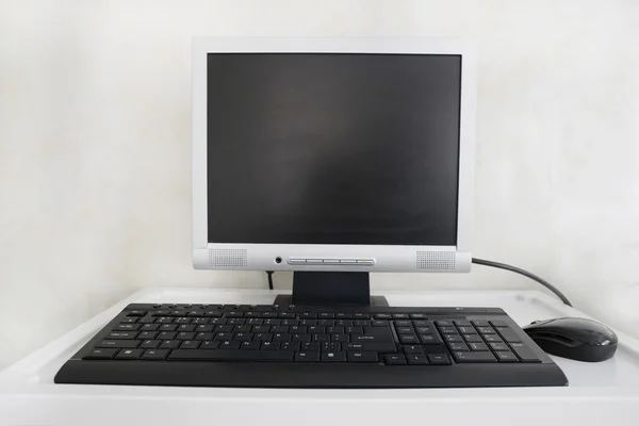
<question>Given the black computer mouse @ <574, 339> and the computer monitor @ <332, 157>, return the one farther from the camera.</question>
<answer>Depth comparison of the black computer mouse @ <574, 339> and the computer monitor @ <332, 157>: the farther is the computer monitor.</answer>
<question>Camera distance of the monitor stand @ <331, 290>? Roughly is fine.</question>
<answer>The camera's distance to the monitor stand @ <331, 290> comes out to 0.72 m.</answer>
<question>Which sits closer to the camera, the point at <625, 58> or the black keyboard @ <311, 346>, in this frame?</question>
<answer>Out of the point at <625, 58> and the black keyboard @ <311, 346>, closest to the camera is the black keyboard @ <311, 346>.</answer>
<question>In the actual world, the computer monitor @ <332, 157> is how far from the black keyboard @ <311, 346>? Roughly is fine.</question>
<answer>A string stretched from the computer monitor @ <332, 157> to the black keyboard @ <311, 346> would measure 0.24 m.</answer>
